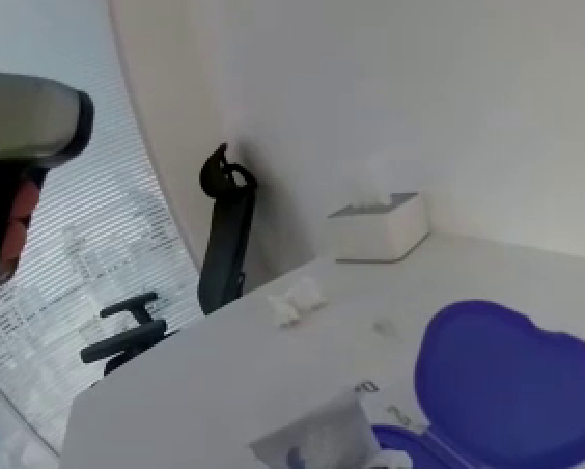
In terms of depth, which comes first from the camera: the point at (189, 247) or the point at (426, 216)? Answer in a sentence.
The point at (426, 216) is closest.
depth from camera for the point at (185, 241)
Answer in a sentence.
Its depth is about 136.4 cm.
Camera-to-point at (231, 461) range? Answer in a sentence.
The depth is 18.4 cm.
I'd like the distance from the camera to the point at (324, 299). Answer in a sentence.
It's 36.9 cm away.
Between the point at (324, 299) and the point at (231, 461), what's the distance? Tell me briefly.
Straight line: 21.8 cm.
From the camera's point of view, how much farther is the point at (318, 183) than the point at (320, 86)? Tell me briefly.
Close to 13.8 cm.
